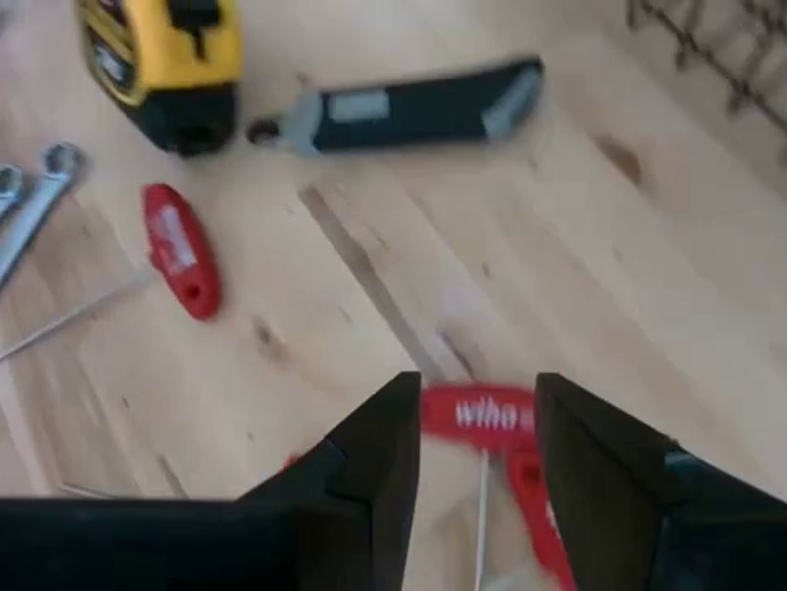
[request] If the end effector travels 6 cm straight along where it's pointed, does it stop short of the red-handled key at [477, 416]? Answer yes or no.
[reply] yes
